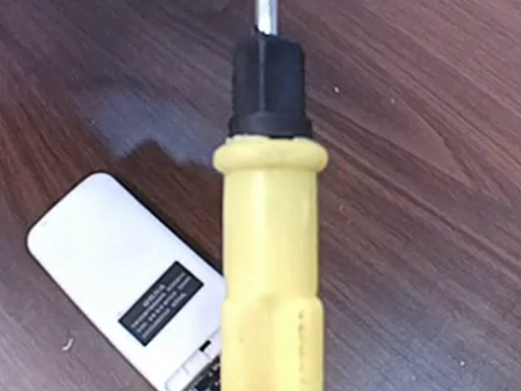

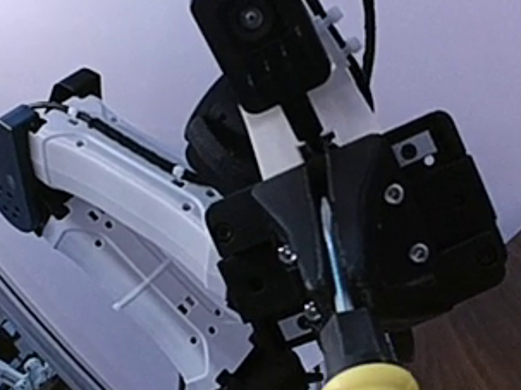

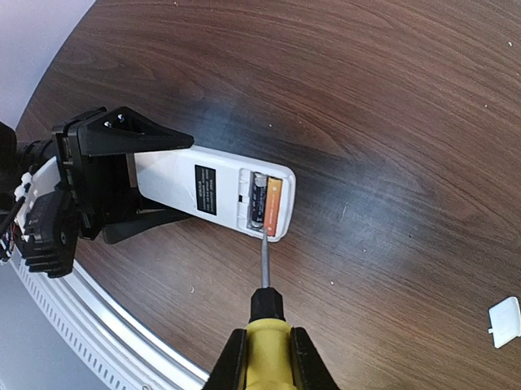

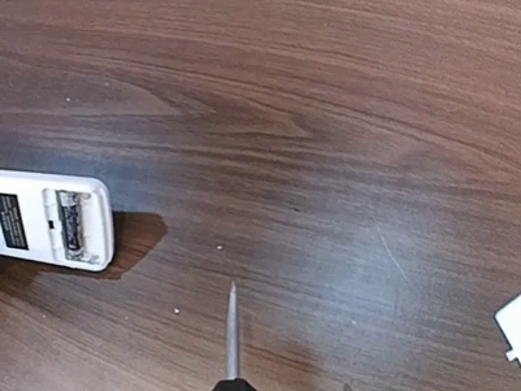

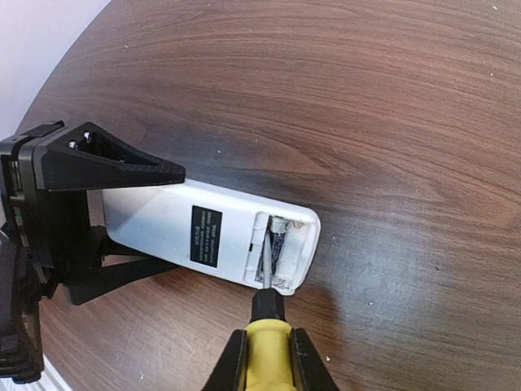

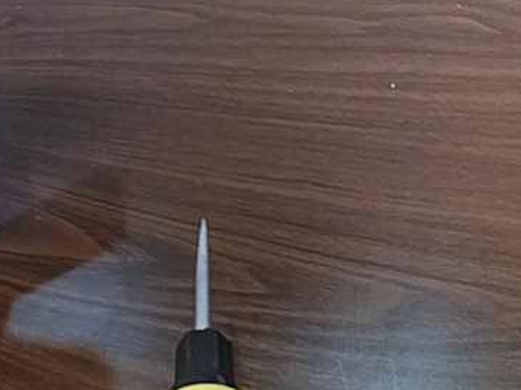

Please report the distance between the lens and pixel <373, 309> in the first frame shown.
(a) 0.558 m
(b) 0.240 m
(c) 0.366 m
b
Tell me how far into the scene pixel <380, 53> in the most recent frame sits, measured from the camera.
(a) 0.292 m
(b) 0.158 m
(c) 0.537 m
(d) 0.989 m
a
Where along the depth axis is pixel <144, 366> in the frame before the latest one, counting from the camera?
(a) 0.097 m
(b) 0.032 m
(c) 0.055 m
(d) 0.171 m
d
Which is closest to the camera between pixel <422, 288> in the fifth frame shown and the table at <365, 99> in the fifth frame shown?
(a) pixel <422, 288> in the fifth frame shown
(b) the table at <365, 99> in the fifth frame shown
a
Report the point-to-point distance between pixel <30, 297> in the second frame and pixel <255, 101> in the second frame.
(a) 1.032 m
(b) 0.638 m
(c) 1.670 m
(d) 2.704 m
b
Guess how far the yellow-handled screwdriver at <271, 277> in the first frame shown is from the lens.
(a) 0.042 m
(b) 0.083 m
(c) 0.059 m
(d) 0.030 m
b
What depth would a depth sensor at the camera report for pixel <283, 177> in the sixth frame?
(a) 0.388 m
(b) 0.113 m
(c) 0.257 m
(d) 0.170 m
c
